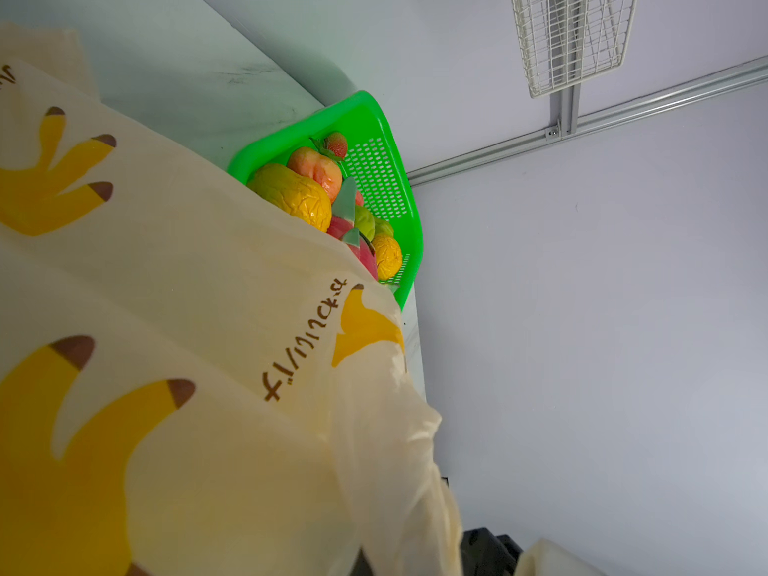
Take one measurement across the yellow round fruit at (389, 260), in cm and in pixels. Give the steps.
Real span ≈ 6.3 cm
Edges: (384, 234), (392, 276)
Span in pixels = √((392 − 384)² + (276 − 234)²) = 43 px
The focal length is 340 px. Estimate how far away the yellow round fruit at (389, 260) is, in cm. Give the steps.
Depth = focal length × real span ÷ span in pixels = 340 × 6.3 ÷ 43 = 49.8 cm
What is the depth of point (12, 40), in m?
0.224
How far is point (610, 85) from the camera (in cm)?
63.2
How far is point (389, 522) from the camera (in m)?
0.073
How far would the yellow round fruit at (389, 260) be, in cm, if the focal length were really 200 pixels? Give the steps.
Depth = focal length × real span ÷ span in pixels = 200 × 6.3 ÷ 43 = 29.3 cm
